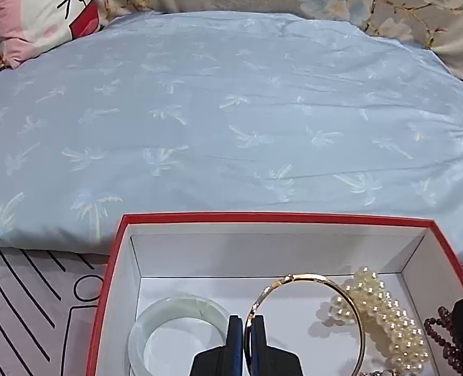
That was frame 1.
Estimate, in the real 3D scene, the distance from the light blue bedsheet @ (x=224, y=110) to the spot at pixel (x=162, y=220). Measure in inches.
I'd say 8.3 in.
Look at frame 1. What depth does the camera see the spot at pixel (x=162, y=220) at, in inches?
About 7.9 in from the camera.
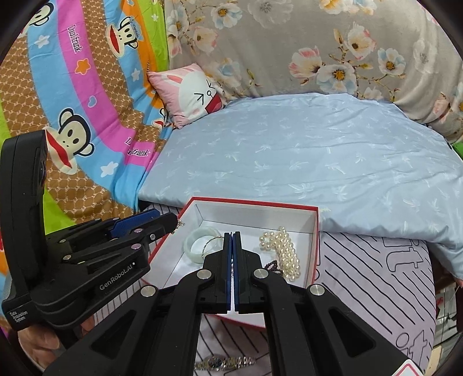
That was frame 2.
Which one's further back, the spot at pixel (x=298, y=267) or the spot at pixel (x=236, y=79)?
The farther one is the spot at pixel (x=236, y=79).
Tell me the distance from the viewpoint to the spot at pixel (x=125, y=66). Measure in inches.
Its depth is about 19.4 in.
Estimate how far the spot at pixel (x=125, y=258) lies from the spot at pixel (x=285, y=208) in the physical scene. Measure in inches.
It comes to 9.4 in.
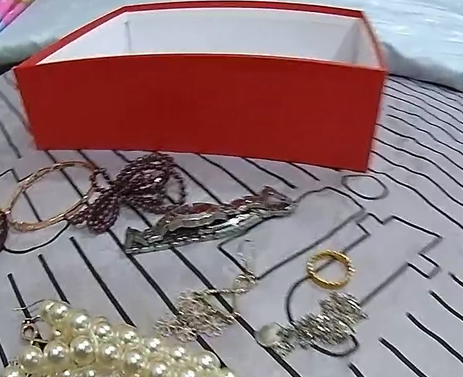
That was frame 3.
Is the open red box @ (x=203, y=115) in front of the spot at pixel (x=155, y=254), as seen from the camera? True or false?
false
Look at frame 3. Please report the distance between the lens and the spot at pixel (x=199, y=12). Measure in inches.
About 14.9 in from the camera.
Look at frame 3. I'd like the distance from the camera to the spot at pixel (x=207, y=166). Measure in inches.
9.7 in, roughly.
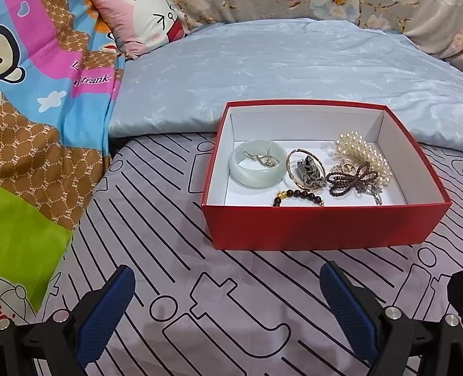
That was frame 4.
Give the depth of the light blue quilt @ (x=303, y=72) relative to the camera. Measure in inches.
It's 17.0 in away.
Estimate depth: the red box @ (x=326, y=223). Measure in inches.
About 7.0 in from the camera.
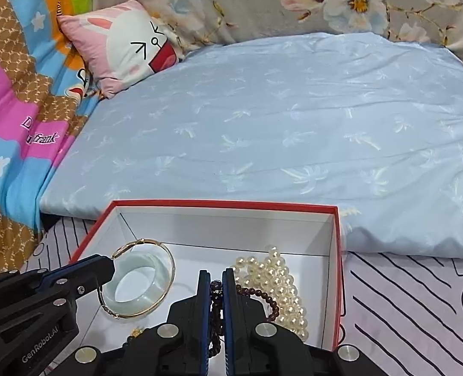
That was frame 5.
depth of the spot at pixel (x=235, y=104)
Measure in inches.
Close to 18.3 in.
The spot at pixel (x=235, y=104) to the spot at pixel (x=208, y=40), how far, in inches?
Around 23.5 in.
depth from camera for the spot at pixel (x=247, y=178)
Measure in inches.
I'd say 11.7 in.
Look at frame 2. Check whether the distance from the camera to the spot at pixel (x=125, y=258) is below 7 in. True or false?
true
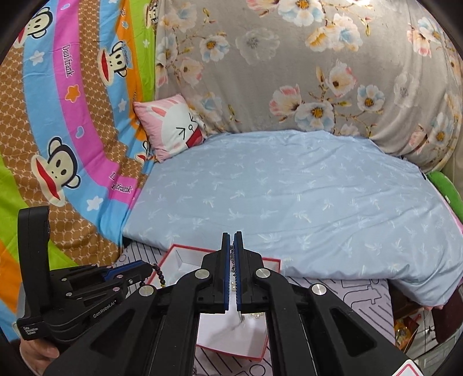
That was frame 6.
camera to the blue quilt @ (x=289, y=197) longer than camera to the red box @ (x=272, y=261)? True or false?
true
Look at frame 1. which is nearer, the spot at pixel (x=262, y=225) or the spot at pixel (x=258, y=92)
Closer: the spot at pixel (x=262, y=225)
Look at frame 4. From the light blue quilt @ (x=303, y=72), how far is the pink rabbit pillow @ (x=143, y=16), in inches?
approx 24.2 in
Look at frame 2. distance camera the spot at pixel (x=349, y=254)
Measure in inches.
About 9.2 in.
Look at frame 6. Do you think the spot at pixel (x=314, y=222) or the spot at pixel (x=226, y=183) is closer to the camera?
The spot at pixel (x=314, y=222) is closest.
